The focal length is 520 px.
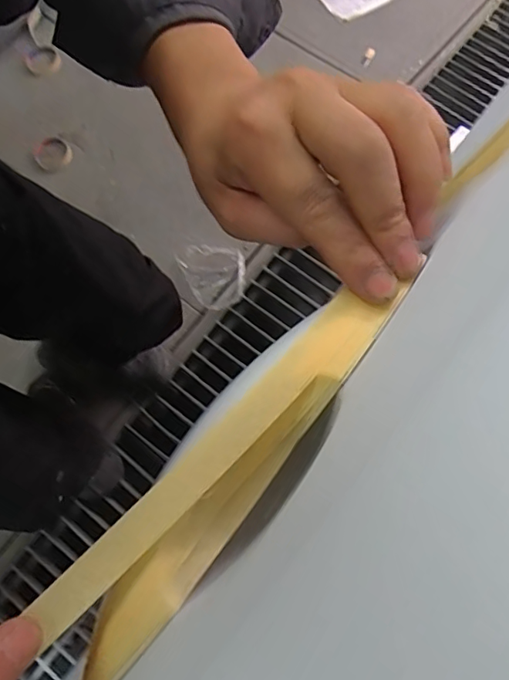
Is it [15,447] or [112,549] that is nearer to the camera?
[112,549]

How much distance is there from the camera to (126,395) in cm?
105.9

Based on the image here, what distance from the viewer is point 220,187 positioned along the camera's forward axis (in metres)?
0.24

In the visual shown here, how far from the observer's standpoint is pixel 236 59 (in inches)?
11.19

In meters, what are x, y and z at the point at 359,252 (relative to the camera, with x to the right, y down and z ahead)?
(0.041, -0.035, 0.203)

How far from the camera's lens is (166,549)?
194 mm

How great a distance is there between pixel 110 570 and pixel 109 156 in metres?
1.25

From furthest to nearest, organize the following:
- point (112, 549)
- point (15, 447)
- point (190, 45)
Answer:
point (15, 447) → point (190, 45) → point (112, 549)

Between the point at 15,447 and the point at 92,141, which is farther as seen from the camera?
the point at 92,141

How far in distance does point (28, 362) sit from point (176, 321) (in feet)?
1.77

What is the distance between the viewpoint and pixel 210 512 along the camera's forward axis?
7.98 inches

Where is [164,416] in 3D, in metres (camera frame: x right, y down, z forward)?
(-0.189, 0.160, 1.087)

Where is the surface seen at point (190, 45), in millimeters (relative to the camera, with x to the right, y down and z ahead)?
(-35, -162, 284)

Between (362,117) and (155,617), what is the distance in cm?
20.0

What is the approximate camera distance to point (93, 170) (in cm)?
126.8

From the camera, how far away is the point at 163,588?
18.9cm

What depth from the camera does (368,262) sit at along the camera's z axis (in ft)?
0.67

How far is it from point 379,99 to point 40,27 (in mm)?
1536

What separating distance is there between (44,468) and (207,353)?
1.688 ft

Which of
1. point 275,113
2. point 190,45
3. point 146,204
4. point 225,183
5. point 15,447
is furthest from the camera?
point 146,204

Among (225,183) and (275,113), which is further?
(225,183)

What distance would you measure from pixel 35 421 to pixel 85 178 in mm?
773

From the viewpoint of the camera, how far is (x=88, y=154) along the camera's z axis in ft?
4.19
